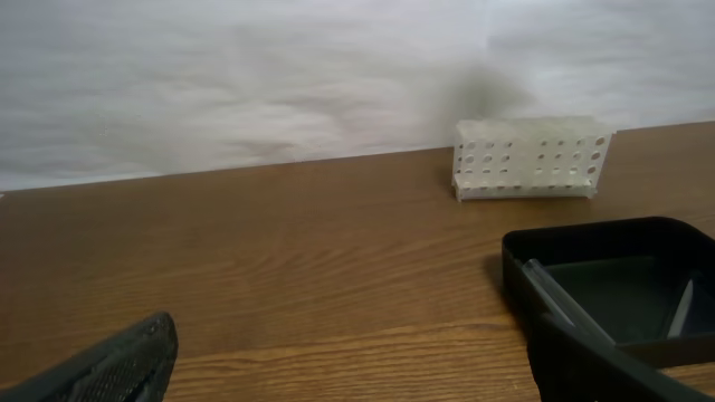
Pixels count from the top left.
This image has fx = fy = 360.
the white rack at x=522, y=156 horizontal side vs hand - right
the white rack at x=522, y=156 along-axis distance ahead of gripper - 0.383 m
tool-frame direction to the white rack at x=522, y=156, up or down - down
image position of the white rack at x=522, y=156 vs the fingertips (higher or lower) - higher
